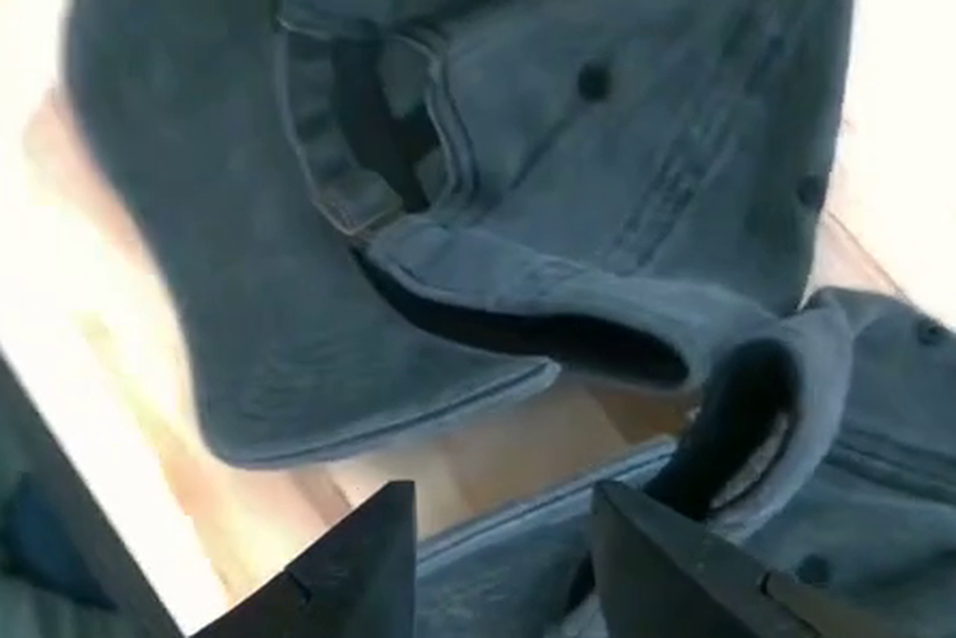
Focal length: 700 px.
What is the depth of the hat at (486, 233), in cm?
21.2
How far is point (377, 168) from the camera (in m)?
0.205
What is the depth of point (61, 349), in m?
0.275
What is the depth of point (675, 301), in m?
0.144
